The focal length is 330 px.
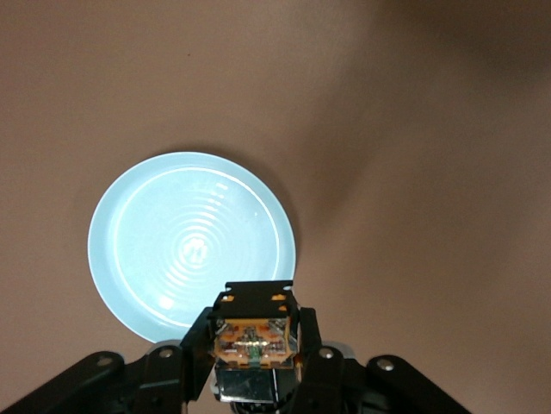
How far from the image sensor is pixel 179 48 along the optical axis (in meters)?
0.28

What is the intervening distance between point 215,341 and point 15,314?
0.999 feet

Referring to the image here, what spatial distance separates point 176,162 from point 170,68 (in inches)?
3.20

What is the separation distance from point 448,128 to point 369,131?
71 mm

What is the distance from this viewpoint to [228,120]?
0.968ft

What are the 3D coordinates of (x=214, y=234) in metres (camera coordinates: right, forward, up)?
(-0.059, 0.309, -0.022)

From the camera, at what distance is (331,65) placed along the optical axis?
28.8 cm

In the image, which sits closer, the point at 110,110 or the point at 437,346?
the point at 110,110

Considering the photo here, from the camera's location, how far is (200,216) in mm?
305

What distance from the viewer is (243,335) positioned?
132 mm

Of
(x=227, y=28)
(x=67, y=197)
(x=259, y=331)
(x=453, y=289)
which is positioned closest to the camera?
(x=259, y=331)

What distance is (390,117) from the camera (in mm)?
297

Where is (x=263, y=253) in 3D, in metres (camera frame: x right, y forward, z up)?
(-0.013, 0.312, -0.039)

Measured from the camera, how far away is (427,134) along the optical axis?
0.30 m

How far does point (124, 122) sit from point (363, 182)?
0.727ft

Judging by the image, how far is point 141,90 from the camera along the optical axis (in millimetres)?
289

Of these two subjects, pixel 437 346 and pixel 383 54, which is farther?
pixel 437 346
